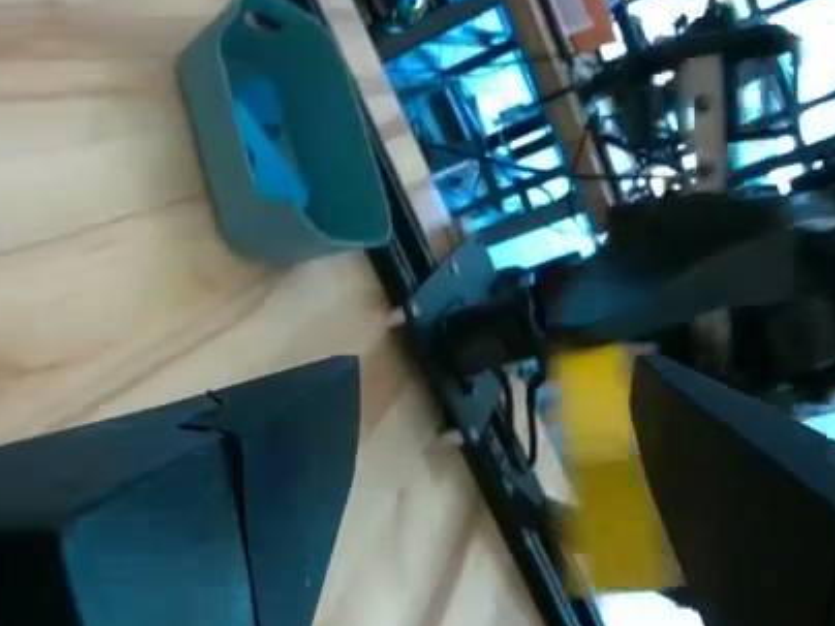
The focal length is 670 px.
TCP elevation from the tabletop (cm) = 20.6
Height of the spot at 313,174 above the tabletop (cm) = 1.9
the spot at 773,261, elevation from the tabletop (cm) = 25.4
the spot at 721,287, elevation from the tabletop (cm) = 23.9
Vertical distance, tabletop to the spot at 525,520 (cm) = 2.0
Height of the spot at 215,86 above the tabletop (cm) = 2.9
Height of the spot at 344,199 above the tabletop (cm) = 3.5
